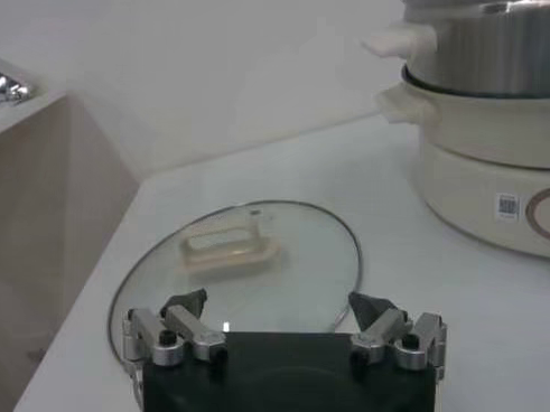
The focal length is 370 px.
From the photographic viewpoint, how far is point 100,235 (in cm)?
81.8

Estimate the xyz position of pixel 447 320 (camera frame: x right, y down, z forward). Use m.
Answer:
(0.140, 0.093, 0.300)

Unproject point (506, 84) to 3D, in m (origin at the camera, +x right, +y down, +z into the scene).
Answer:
(0.162, -0.085, 0.260)

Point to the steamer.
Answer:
(521, 113)

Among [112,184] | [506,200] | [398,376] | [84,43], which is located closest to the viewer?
[398,376]

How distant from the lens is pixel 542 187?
0.28 meters

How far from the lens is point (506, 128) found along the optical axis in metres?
0.28

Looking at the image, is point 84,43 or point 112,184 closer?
point 84,43

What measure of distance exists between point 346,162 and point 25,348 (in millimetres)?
1030

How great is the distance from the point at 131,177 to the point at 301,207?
426 mm

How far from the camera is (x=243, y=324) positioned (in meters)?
0.35

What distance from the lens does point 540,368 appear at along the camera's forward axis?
253 mm

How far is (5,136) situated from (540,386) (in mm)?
868

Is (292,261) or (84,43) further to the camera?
(84,43)

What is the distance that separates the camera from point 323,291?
14.06 inches

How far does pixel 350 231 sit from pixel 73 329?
33.1 centimetres

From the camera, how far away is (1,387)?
1.09 metres

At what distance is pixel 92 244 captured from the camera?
82.9 centimetres

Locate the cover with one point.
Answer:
(241, 263)
